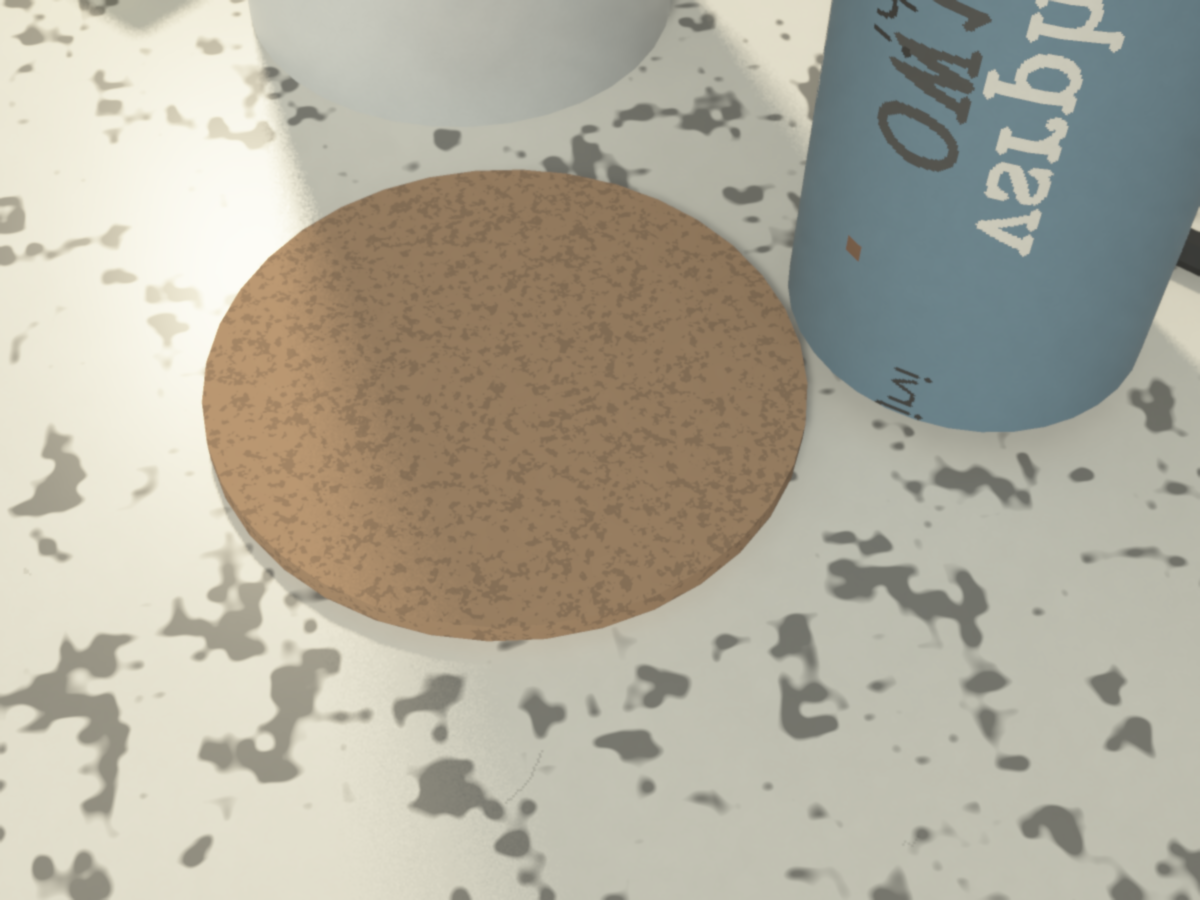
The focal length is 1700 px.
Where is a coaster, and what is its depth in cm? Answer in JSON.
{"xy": [504, 404], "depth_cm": 28.0}
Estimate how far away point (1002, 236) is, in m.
0.243
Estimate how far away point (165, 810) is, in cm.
23.8
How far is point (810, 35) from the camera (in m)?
0.350
